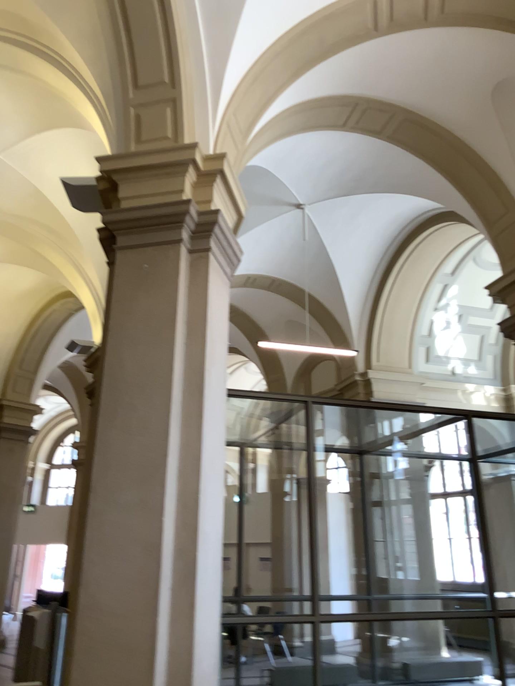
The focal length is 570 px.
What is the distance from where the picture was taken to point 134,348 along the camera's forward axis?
13.6 feet

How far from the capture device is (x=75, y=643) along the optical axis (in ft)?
11.6

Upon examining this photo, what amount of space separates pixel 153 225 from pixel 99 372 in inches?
48.4

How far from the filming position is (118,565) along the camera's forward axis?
3.62m

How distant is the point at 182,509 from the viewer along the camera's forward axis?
3812 mm

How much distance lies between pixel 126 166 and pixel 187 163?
1.66ft

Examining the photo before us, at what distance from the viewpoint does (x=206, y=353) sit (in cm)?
430

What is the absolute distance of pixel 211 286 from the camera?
459cm

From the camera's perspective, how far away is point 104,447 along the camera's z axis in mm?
3949

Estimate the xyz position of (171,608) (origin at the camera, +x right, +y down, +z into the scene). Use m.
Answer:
(-0.55, 1.69, 3.59)

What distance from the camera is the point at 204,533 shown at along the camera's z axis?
3795mm

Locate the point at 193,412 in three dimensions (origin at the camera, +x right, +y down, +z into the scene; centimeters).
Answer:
(-47, 51, 407)

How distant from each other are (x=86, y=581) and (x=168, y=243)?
97.2 inches

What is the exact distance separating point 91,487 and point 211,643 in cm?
128

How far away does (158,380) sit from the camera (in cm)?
402

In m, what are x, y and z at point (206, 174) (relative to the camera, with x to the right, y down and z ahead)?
(-0.43, -1.38, 4.68)
